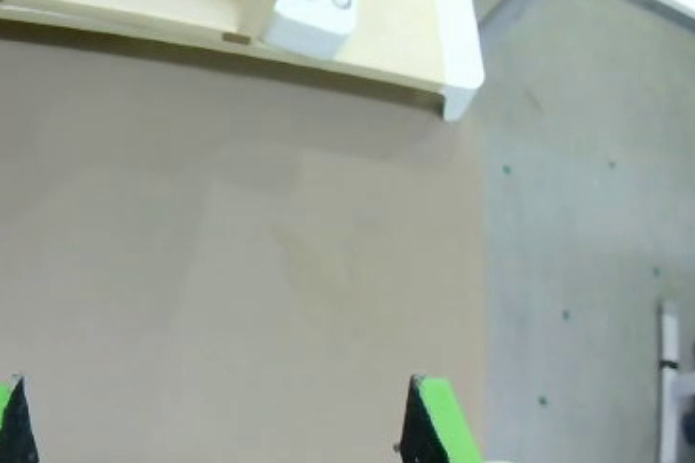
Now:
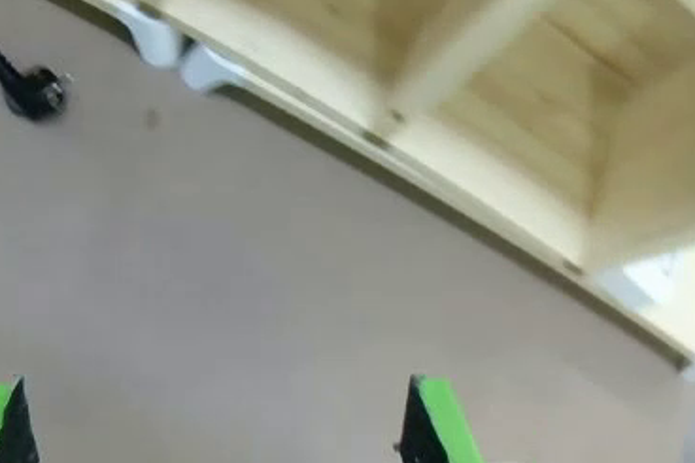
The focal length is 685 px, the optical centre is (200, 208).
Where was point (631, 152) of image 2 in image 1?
out of view
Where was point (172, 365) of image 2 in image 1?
out of view
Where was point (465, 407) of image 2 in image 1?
[190, 216]
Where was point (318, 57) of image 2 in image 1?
out of view
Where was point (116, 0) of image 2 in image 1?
out of view
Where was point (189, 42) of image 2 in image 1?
out of view
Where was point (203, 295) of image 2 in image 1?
out of view
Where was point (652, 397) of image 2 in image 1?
[421, 150]
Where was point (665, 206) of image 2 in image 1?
out of view
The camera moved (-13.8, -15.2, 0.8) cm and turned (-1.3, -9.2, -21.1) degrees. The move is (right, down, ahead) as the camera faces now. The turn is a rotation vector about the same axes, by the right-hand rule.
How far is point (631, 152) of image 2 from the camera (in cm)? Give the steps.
Match in image 1: out of view, so can't triangulate
Depth ≈ 46.5 cm
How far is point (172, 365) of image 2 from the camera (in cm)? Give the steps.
Match in image 1: out of view, so can't triangulate
Depth ≈ 48.3 cm
